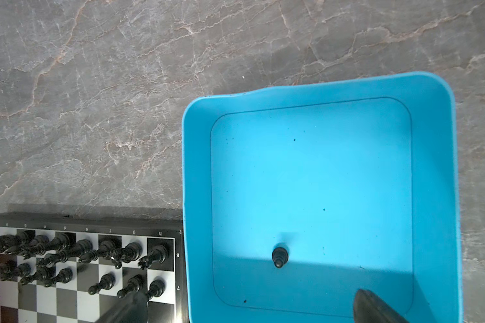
Determine the left-right offset of the blue tray at 432,186 from the fingertips. In centimetres, please. Round it.
right by 13

How far does the TCP still need to travel forward to reach the level of the blue tray at 432,186? In centimetres, please. Round it.
7

In which direction and by how much should the end effector translate sideways to align with the single black pawn at 279,255? In centimetres, please. Round it.
right by 3

